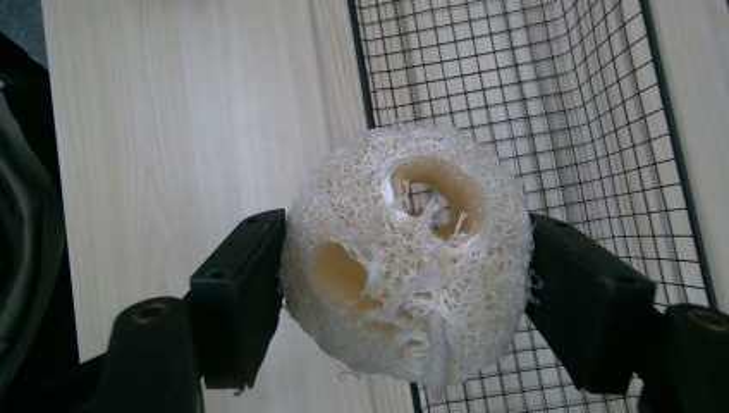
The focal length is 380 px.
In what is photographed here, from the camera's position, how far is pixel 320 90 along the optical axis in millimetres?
276

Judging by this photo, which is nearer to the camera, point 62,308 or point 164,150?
point 164,150

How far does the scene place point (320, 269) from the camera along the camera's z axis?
84mm

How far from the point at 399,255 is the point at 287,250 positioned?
0.090 ft

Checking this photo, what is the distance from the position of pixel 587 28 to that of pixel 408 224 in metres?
0.27

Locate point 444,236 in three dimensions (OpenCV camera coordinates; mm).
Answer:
(18, 7, 83)

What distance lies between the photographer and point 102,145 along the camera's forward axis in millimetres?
285

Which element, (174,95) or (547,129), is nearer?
(547,129)

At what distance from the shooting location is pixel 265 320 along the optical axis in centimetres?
8.2

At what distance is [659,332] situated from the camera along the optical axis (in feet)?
0.21

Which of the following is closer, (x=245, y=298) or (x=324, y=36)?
(x=245, y=298)

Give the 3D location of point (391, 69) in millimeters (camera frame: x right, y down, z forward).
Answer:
(20, -100, 273)

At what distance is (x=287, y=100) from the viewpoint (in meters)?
0.28

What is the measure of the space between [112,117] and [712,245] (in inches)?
17.22

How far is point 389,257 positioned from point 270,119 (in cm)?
22.5

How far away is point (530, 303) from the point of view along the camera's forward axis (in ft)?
0.29

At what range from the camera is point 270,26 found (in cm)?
28.3

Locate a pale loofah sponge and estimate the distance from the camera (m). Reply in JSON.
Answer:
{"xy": [404, 265], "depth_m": 0.078}
